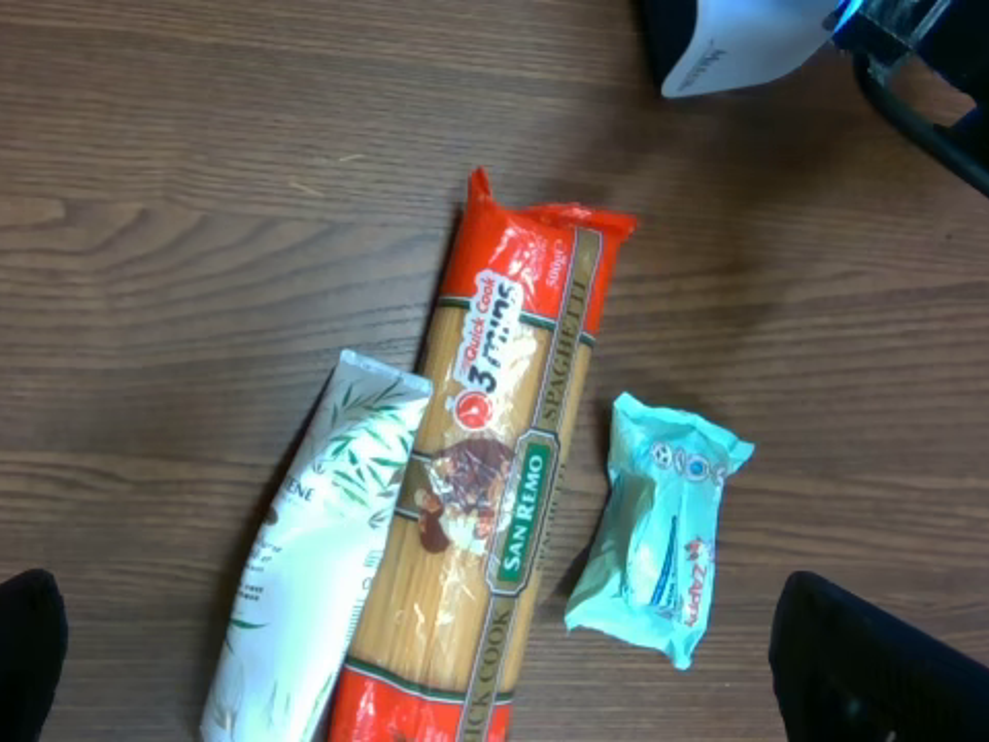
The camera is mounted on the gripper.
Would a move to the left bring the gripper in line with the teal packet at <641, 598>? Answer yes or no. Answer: no
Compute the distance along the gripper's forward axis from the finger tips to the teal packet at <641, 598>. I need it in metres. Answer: ~0.161 metres
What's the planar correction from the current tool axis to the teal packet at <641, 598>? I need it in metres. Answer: right: 0.109 metres, down: 0.158 metres
